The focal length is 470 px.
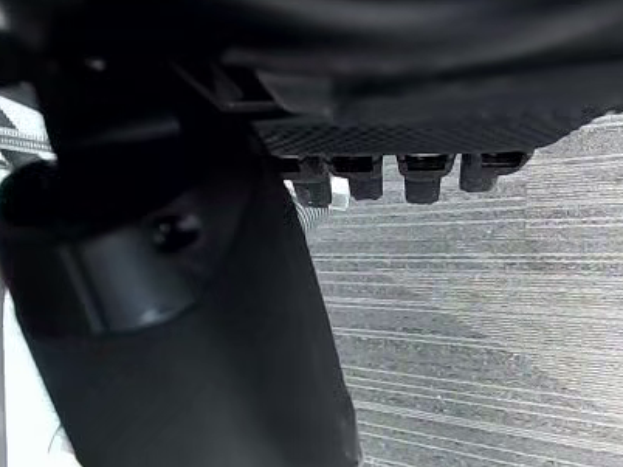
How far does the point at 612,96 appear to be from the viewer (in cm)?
5.9

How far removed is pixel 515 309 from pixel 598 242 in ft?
0.435

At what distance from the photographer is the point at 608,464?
1.647ft

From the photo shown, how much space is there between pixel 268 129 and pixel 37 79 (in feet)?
0.090

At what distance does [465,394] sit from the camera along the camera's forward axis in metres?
0.609

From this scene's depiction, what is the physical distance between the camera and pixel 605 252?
20.67 inches

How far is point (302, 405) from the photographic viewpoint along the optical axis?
0.067 meters

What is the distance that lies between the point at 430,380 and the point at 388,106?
25.37 inches

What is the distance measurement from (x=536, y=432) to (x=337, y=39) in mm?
637

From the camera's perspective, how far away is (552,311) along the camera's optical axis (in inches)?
21.75

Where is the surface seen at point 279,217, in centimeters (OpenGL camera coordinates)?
(-0.4, 0.2, -6.7)

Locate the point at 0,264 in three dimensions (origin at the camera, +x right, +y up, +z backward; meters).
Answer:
(-0.031, -0.004, -0.054)

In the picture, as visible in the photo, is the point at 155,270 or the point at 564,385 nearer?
the point at 155,270

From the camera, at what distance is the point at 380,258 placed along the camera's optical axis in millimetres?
705

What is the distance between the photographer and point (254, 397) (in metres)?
0.061

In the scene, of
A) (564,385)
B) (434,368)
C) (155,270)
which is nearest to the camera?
(155,270)

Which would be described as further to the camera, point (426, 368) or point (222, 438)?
point (426, 368)
